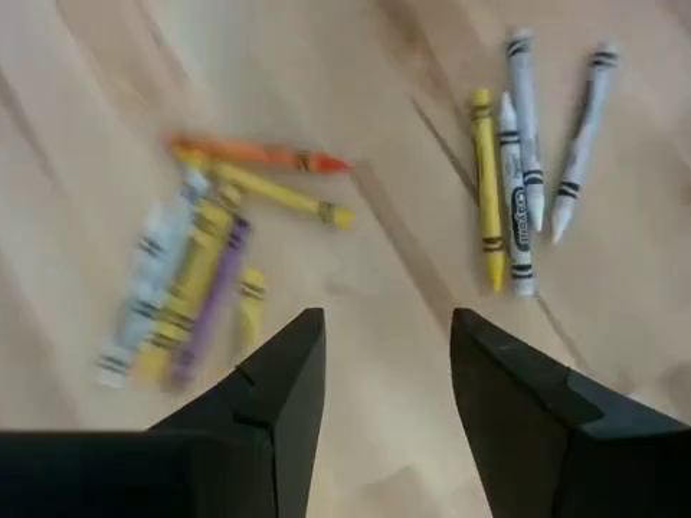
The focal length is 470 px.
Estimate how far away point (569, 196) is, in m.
0.206
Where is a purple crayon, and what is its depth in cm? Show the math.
Position in the image: (190, 351)
Edge pixels: (174, 387), (246, 221)
Size in the image = sqrt((246 - 174)^2 + (387 - 221)^2) = 181 px
Actual size: about 8.9 cm
Distance = focal length * actual size / size in the image = 470 * 8.9 / 181 = 23.1 cm
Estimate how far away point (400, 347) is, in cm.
21.8
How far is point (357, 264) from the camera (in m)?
0.222
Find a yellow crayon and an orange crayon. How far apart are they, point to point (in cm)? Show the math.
Yellow crayon: at (491, 229), depth: about 20.9 cm
Orange crayon: at (235, 150), depth: about 22.6 cm
Gap in the image plane: about 12.5 cm
Depth gap = 22.6 - 20.9 = 1.7 cm
Straight-line distance = sqrt(gap in the image plane^2 + depth gap^2) = sqrt(12.5^2 + 1.7^2) = 12.6 cm
